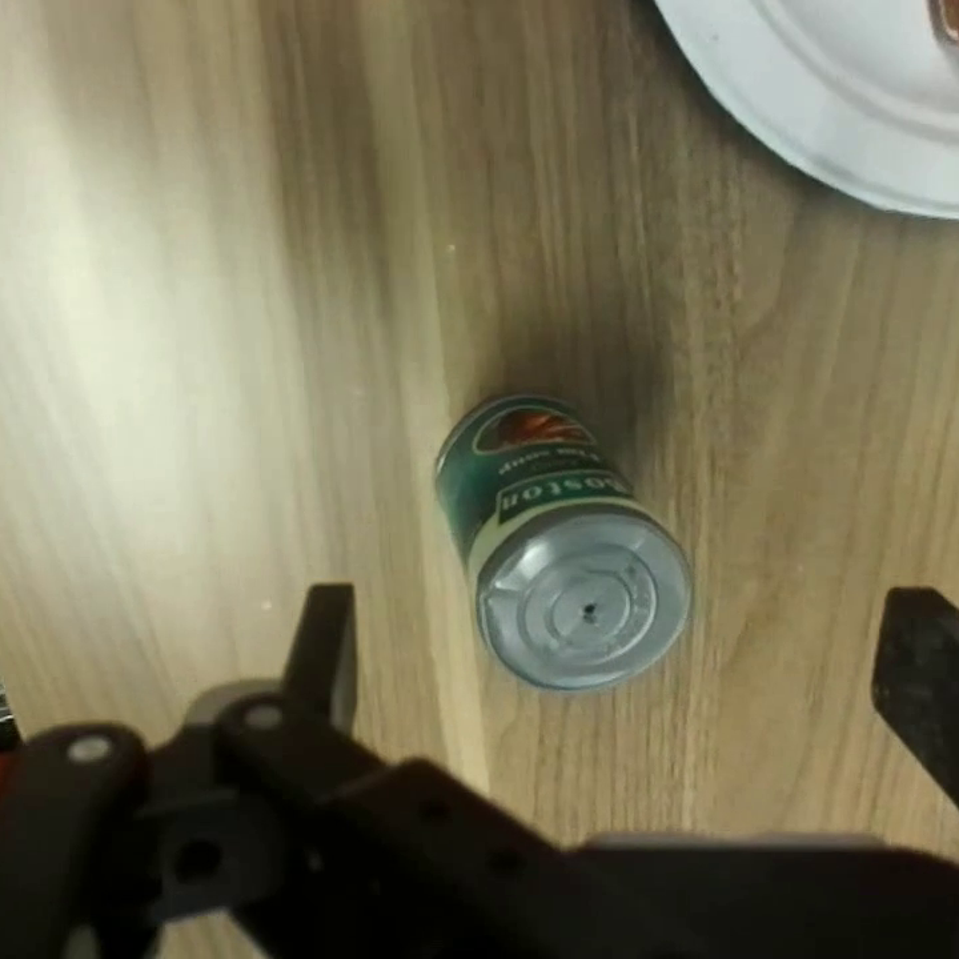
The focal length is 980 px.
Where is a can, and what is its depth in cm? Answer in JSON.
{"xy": [566, 546], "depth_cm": 19.3}
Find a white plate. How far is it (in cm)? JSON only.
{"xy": [891, 153], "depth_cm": 21.2}
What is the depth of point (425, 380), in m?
0.242
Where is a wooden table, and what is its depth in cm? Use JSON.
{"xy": [152, 307], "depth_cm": 22.4}
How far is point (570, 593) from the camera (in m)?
0.197
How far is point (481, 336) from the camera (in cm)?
23.8
